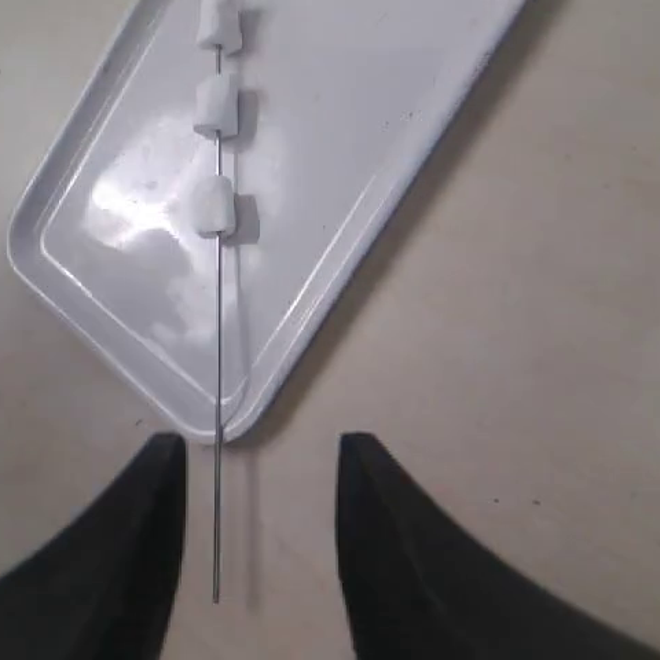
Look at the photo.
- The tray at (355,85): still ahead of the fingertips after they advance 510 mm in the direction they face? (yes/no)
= no
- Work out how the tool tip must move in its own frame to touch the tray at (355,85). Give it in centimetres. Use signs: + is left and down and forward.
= -4.2, -5.6, 21.2
